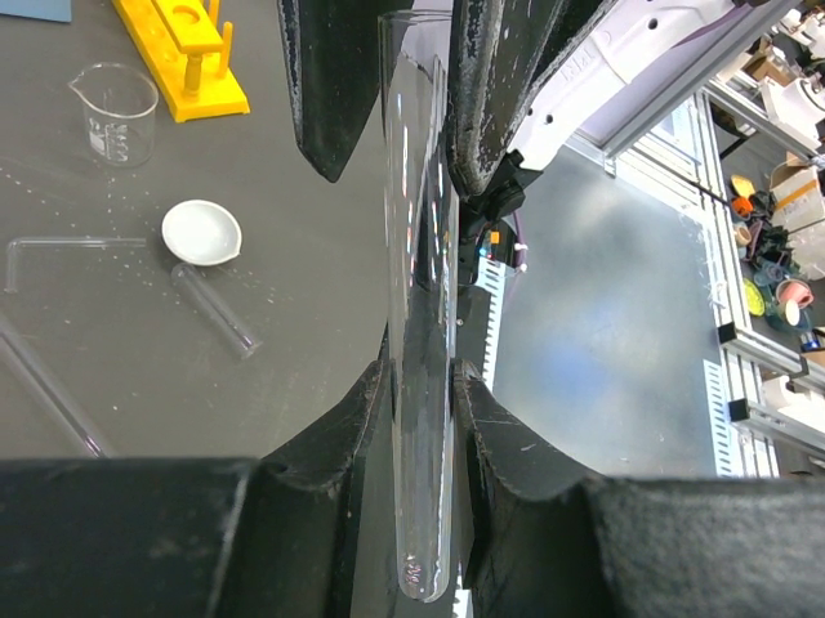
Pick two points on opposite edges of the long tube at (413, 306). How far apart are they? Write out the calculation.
True size ≈ 1.7 cm
Edges: (390, 307), (454, 305)
Size in pixels = √((454 − 390)² + (307 − 305)²) = 64 px
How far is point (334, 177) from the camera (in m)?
0.12
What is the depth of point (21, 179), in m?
0.41
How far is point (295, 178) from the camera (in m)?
0.54
